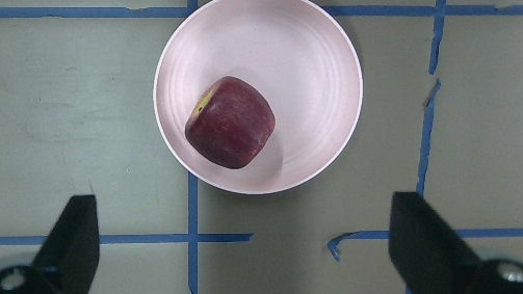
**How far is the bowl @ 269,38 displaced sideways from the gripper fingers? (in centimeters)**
4.0cm to the right or so.

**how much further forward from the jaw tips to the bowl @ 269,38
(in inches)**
Something like 12.7in.

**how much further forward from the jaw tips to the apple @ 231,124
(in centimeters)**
Around 24.4cm forward.

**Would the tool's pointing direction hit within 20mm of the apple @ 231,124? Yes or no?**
No

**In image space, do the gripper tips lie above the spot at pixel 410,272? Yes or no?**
Yes.

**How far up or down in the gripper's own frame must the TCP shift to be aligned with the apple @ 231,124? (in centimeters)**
It's 4.2cm down in the gripper's frame.

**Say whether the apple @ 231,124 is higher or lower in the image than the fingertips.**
The apple @ 231,124 is higher in the image.

